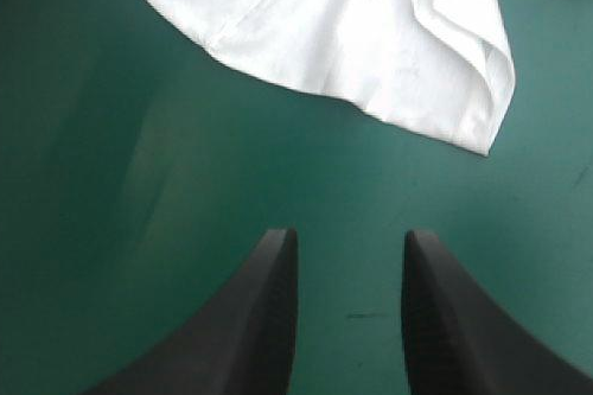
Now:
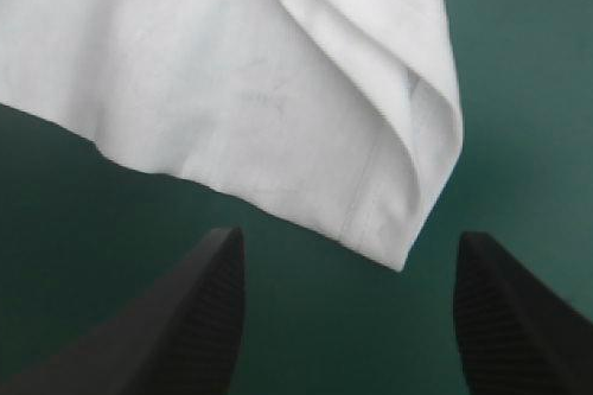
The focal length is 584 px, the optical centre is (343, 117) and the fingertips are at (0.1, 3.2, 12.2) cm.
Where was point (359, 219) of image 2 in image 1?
[462, 126]
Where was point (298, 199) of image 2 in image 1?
[428, 121]
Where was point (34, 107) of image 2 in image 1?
[286, 82]
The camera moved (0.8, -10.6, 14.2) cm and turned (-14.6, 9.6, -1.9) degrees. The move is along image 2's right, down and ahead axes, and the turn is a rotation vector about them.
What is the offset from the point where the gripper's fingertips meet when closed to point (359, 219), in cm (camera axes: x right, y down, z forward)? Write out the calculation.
In image 1: (462, 126)
Lens distortion: small
Without the rotation = (462, 126) rotated by (14.6, -9.6, 1.9) degrees = (366, -22)
Disparity in y = -22 - 219 = -241 px
Pixels from centre = -22 - 117 = -139 px
Depth = (focal length * move down - pixels from centre * move ahead) / disparity = (584 * (-10.6) - (-139) * 14.2) / (-241) = (-6190.4 - (-1973.8)) / (-241) = -4216.6 / (-241) = 17.5 cm
Right of the camera = (x - centre x) * depth / focal length = (359 - 343) * 17.5 / 584 = 0.5 cm
Down from the camera = (y - centre y) * depth / focal length = (219 - 117) * 17.5 / 584 = 3.1 cm
From the fingertips = (right, down, depth) - fingertips = (0.5, 3.1, 17.5) - (0.1, 3.2, 12.2) = (0.4, -0.1, 5.3) cm
Between the fingers? no
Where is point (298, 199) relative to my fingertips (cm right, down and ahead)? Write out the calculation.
In image 1: (428, 121)
Lens distortion: small
Without the rotation = (428, 121) rotated by (14.6, -9.6, 1.9) degrees = (332, -29)
Disparity in y = -29 - 199 = -228 px
Pixels from centre = -29 - 117 = -146 px
Depth = (focal length * move down - pixels from centre * move ahead) / disparity = (584 * (-10.6) - (-146) * 14.2) / (-228) = (-6190.4 - (-2073.2)) / (-228) = -4117.2 / (-228) = 18.1 cm
Right of the camera = (x - centre x) * depth / focal length = (298 - 343) * 18.1 / 584 = -1.4 cm
Down from the camera = (y - centre y) * depth / focal length = (199 - 117) * 18.1 / 584 = 2.5 cm
From the fingertips = (right, down, depth) - fingertips = (-1.4, 2.5, 18.1) - (0.1, 3.2, 12.2) = (-1.5, -0.7, 5.9) cm
Between the fingers? no
